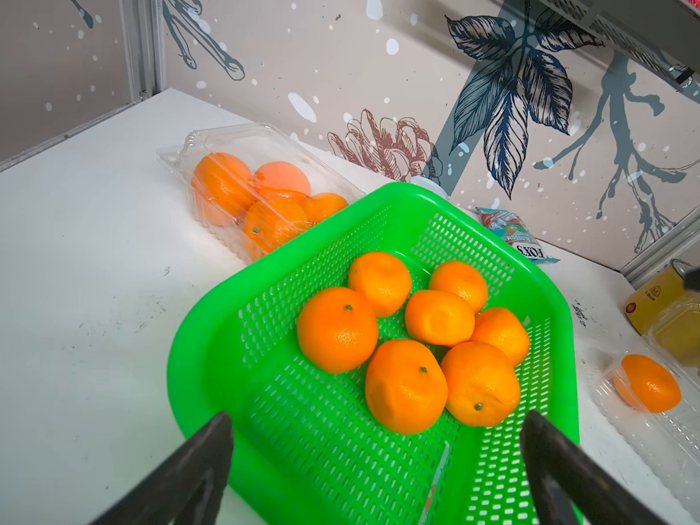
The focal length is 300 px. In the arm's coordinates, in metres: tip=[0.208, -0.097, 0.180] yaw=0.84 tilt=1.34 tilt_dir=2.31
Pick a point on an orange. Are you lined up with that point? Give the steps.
Orange: at (404, 380)
Going straight down, the gripper lands at: (307, 493)
Gap right in the picture ~ 0.075 m
Gap up in the picture ~ 0.084 m
Picture right, in the arm's axes = (cos(yaw), sin(yaw)) = (cos(0.84), sin(0.84)) = (0.667, 0.745)
Picture up, in the arm's axes = (-sin(yaw), cos(yaw)) = (-0.745, 0.667)
Move = gap right * picture right + gap up * picture up = 0.075 * (0.667, 0.745) + 0.084 * (-0.745, 0.667) = (-0.013, 0.112) m
Goal = tip + move = (0.208, -0.097) + (-0.013, 0.112) = (0.195, 0.015) m
Distance to move = sqrt((-0.013)**2 + 0.112**2) = 0.113 m
Lined up (within 0.02 m)? 0.113 >= 0.02, so no
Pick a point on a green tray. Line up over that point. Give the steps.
Green tray: at (322, 466)
Going straight down, the gripper lands at: (307, 493)
Gap right in the picture ~ 0.028 m
Gap up in the picture ~ 0.036 m
Picture right, in the arm's axes = (cos(yaw), sin(yaw)) = (cos(0.84), sin(0.84)) = (0.667, 0.745)
Picture up, in the arm's axes = (-sin(yaw), cos(yaw)) = (-0.745, 0.667)
Move = gap right * picture right + gap up * picture up = 0.028 * (0.667, 0.745) + 0.036 * (-0.745, 0.667) = (-0.008, 0.045) m
Goal = tip + move = (0.208, -0.097) + (-0.008, 0.045) = (0.200, -0.052) m
Distance to move = sqrt((-0.008)**2 + 0.045**2) = 0.046 m
Lined up before the move (within 0.02 m)? 0.046 >= 0.02, so no
